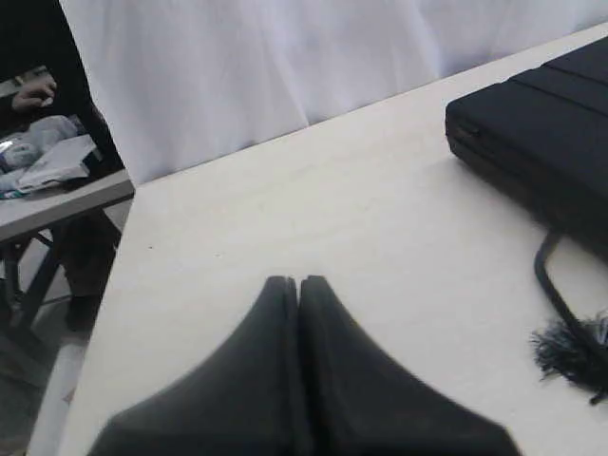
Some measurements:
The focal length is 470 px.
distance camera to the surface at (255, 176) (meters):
0.60
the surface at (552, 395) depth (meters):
0.27
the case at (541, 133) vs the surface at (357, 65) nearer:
case at (541, 133)
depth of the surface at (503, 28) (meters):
0.65
